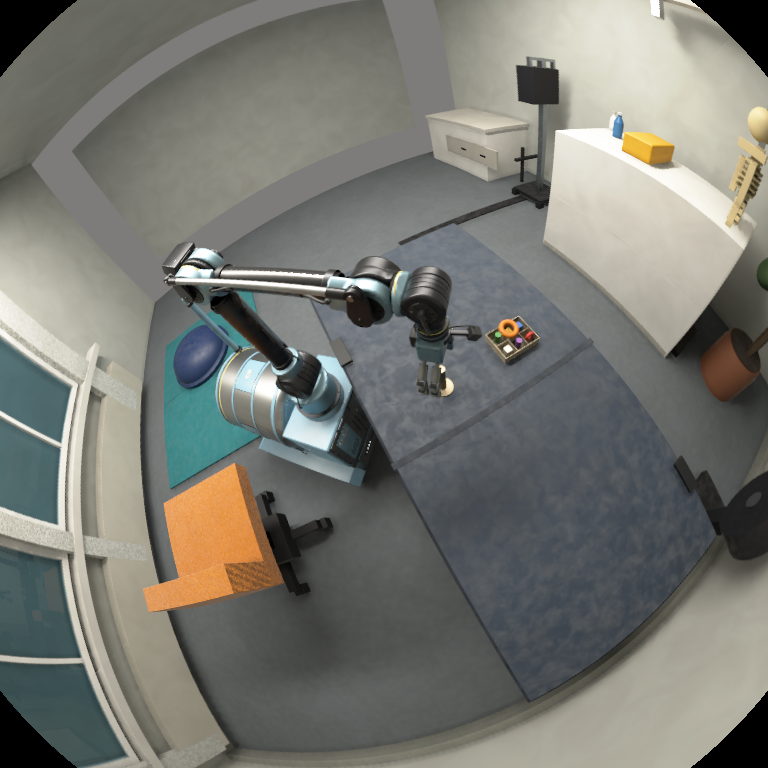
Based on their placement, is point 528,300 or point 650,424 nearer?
point 650,424

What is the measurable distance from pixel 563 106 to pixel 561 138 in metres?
1.386

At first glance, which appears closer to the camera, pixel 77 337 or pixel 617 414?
pixel 617 414

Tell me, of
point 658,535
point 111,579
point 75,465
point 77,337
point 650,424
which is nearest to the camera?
point 658,535

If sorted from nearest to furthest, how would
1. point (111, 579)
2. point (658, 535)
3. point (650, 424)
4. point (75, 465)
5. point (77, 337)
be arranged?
1. point (658, 535)
2. point (650, 424)
3. point (111, 579)
4. point (75, 465)
5. point (77, 337)

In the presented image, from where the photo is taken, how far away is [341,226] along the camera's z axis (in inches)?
112.45

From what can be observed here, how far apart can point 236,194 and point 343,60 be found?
3138mm

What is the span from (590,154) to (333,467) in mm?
2488

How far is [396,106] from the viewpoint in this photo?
3.878m

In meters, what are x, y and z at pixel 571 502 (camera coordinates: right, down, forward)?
(0.552, 0.349, 0.703)

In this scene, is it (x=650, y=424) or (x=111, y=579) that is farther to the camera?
(x=111, y=579)

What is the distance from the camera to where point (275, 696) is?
1.019m

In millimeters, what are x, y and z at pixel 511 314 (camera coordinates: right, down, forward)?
(486, -265, 1038)

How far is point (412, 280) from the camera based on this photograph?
1.518ft

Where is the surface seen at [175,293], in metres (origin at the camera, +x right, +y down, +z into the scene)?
(-2.886, -1.253, 3.263)

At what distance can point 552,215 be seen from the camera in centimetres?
182.5

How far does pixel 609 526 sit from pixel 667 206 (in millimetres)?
1685

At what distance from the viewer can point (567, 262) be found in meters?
1.984

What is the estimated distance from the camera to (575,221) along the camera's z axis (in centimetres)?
164.4

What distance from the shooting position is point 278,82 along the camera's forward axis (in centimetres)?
277.8

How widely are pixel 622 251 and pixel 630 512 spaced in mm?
1721

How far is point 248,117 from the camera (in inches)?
121.64

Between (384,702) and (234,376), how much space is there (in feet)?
6.391
